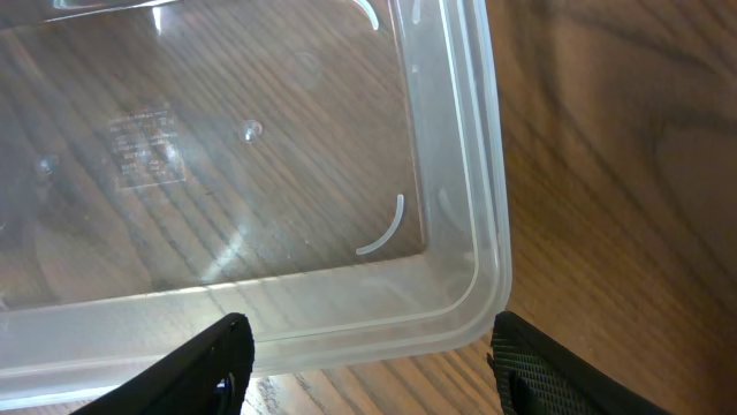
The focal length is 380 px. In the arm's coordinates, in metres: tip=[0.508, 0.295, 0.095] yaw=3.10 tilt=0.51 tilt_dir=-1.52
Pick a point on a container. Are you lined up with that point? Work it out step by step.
Container: at (251, 166)
Where the gripper would land: (375, 289)
Error right in the image: about -0.069 m
Error up in the image: about 0.064 m
Image right, in the arm's axes = (cos(yaw), sin(yaw)) = (cos(3.10), sin(3.10)) = (-0.999, 0.042)
Image up, in the arm's axes = (-sin(yaw), cos(yaw)) = (-0.042, -0.999)
Move = error right * image right + error up * image up = -0.069 * (-0.999, 0.042) + 0.064 * (-0.042, -0.999) = (0.066, -0.067) m
New position = tip + move = (0.508, 0.295) + (0.066, -0.067) = (0.574, 0.228) m
Distance to move = sqrt(0.066^2 + (-0.067)^2) = 0.094 m
Lined up (within 0.02 m)? 0.094 >= 0.02, so no
